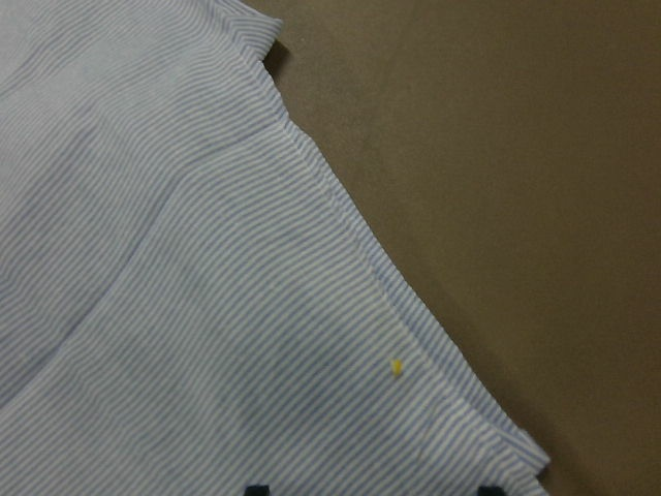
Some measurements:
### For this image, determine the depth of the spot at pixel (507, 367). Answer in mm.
167 mm

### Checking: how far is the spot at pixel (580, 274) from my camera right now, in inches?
6.8 in

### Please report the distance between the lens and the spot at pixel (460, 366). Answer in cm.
16.5 cm

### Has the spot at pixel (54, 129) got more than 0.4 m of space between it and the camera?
no

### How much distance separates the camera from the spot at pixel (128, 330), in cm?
17.2 cm

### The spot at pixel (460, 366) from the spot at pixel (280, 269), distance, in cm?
7.0 cm

